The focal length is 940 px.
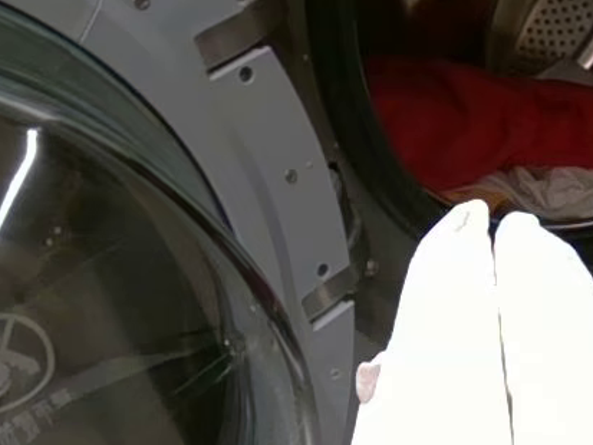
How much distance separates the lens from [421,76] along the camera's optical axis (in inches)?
40.35

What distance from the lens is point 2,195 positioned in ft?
1.347

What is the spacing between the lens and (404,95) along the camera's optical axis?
3.277 ft

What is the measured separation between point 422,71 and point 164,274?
0.648 metres

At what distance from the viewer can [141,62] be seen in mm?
438

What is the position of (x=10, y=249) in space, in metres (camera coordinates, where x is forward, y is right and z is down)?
(0.426, -0.123, 0.012)

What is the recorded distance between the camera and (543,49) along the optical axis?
1148 mm

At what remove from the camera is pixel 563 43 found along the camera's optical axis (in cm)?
115.4

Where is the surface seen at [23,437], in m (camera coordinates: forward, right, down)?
(0.454, -0.128, 0.102)

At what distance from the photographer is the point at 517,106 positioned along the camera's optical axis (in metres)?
0.967

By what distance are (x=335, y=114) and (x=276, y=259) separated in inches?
5.14

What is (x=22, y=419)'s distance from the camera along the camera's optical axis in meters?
0.453

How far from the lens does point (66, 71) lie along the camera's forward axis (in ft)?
1.346

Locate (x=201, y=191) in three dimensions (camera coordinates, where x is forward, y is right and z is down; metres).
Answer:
(0.469, -0.045, -0.014)
